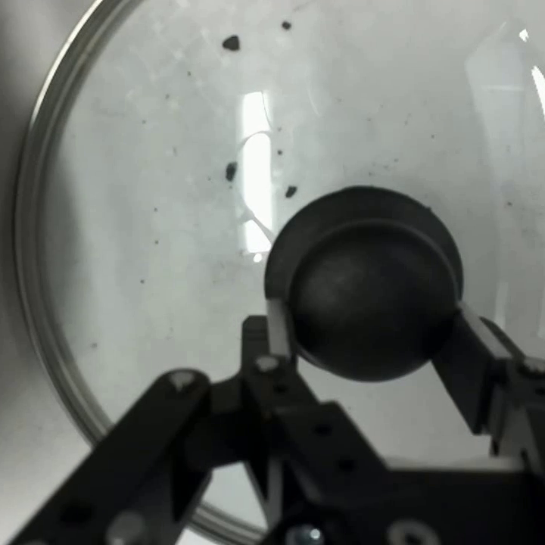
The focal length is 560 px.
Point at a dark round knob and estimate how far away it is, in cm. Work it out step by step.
Pixel: (365, 262)
Edges: (319, 200), (418, 366)
Apparent size = √((418 - 319)² + (366 - 200)²) = 193 px
Physical size ≈ 5.7 cm
Depth = focal length · physical size / apparent size = 560 · 5.7 / 193 = 16.5 cm
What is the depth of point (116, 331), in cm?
22.4
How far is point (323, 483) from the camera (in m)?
0.086
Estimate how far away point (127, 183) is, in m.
0.210
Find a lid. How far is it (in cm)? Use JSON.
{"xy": [537, 112], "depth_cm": 18.3}
